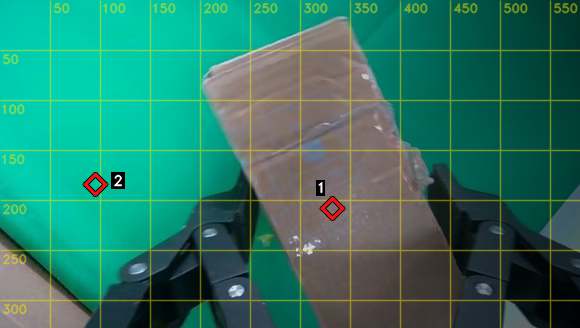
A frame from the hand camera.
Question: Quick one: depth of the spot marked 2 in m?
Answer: 0.207 m

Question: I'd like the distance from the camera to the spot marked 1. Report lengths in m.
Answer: 0.132 m

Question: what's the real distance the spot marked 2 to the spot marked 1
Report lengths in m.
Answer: 0.138 m

